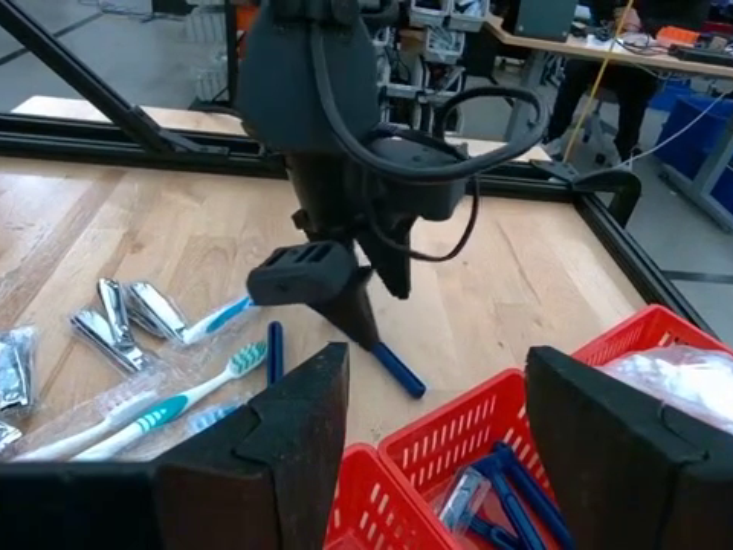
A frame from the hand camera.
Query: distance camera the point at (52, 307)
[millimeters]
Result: 378
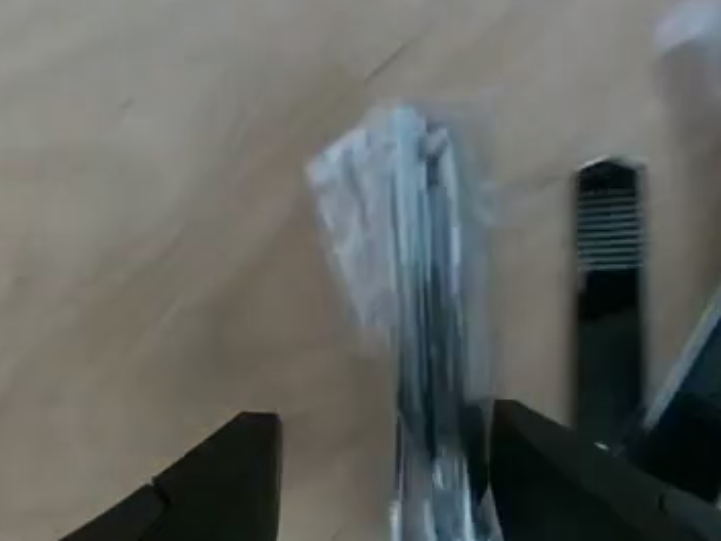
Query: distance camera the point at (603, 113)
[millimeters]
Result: 111
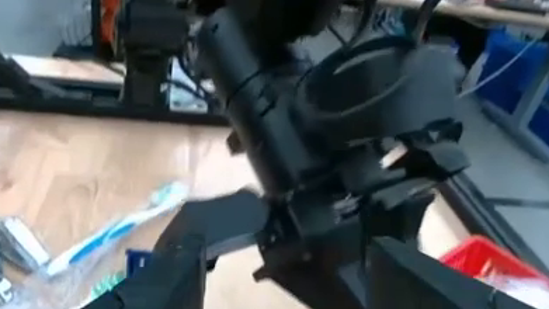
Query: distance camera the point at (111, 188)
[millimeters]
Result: 447
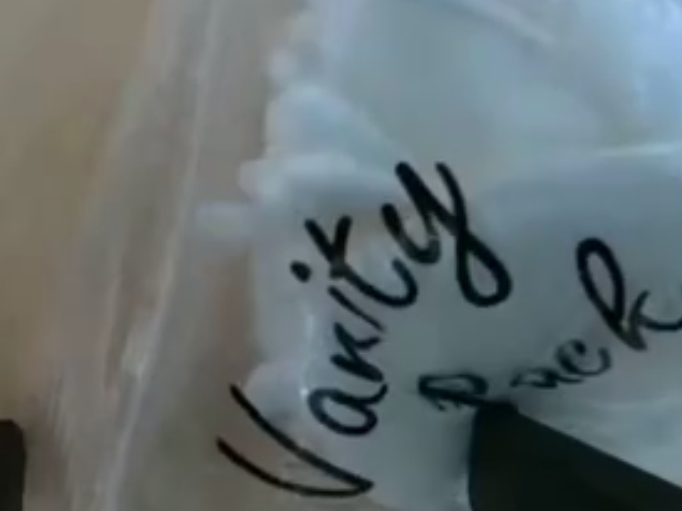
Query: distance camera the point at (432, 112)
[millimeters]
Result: 92
